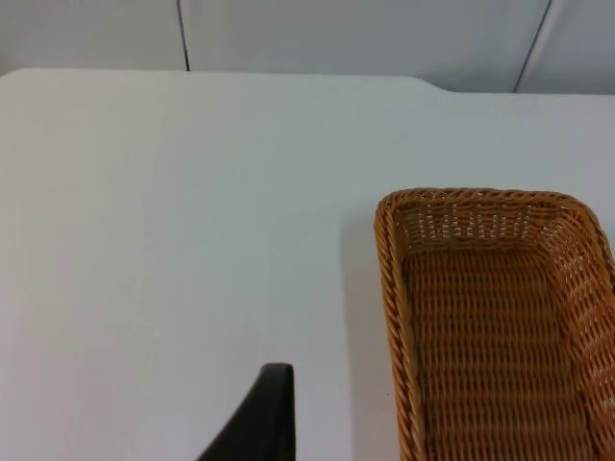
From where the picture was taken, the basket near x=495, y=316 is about 49.0 cm away.
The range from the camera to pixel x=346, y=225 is 55.6 cm.
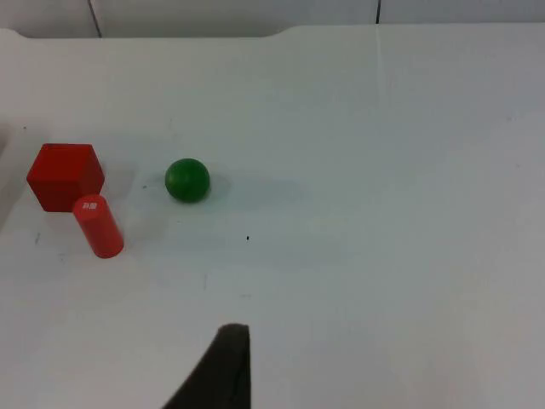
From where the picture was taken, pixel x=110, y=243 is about 47.4 cm away.
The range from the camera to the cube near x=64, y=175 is 49.1 cm.
